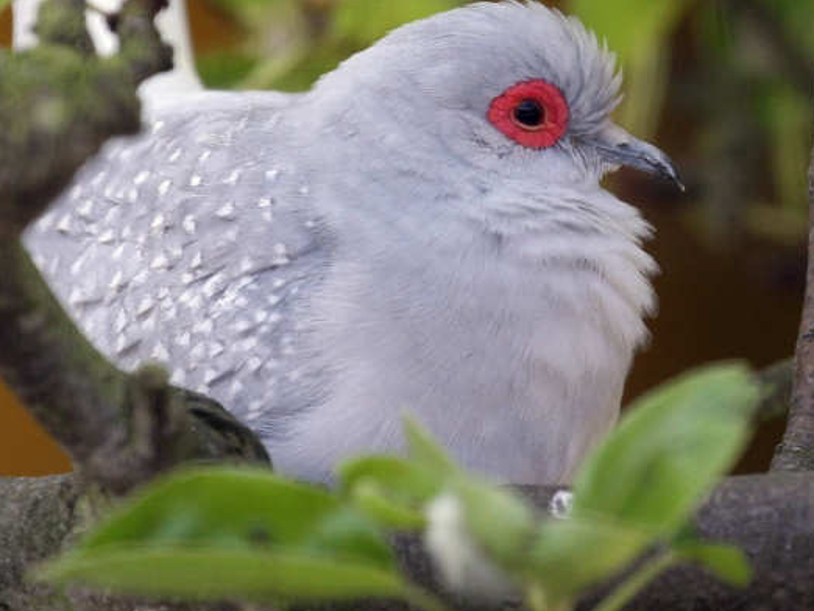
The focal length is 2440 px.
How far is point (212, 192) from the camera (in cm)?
30.7
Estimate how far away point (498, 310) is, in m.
0.293
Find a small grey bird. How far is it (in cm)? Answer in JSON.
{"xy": [381, 248], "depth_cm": 29.8}
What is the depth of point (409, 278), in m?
0.294
